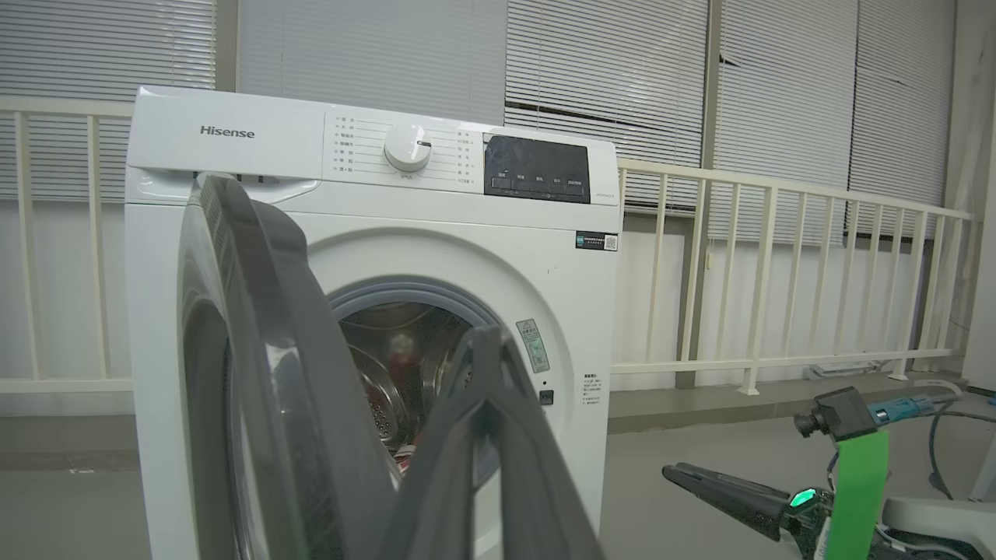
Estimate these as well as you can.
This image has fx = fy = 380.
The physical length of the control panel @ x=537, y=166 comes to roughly 14.4 cm.
